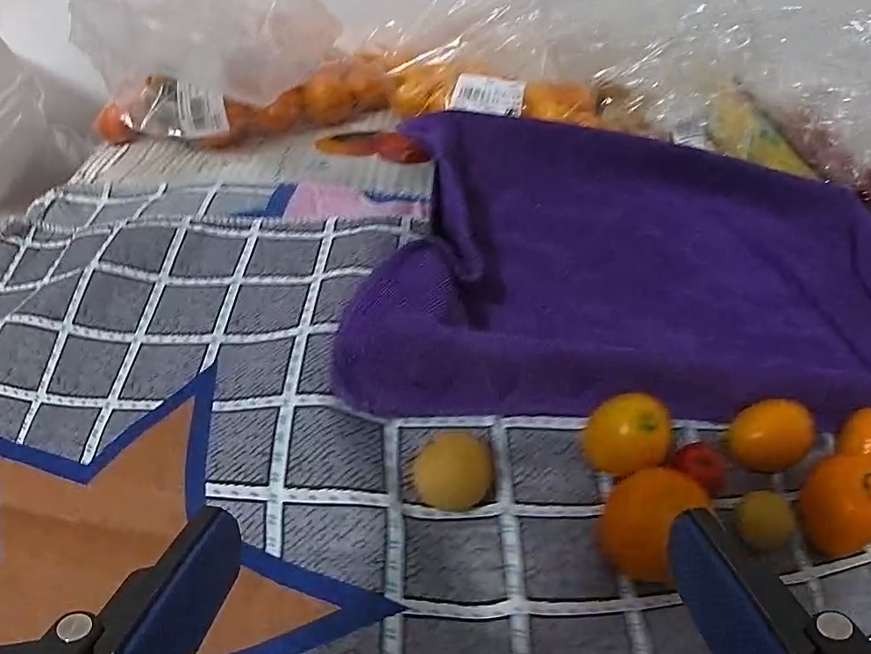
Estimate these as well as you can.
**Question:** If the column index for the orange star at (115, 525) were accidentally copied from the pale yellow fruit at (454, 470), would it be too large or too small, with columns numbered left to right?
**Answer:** too large

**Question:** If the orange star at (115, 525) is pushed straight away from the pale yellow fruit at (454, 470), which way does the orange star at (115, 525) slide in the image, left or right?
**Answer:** left

